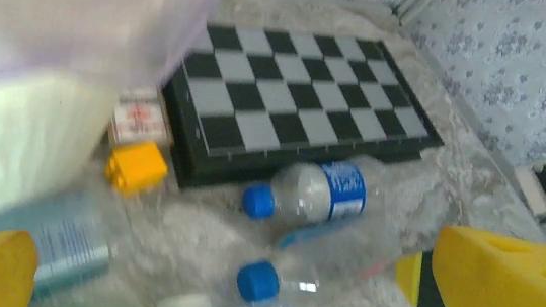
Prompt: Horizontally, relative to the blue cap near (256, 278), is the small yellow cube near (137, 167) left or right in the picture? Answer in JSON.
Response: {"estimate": "left"}

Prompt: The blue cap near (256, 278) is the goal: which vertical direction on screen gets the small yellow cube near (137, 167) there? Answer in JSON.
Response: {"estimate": "down"}

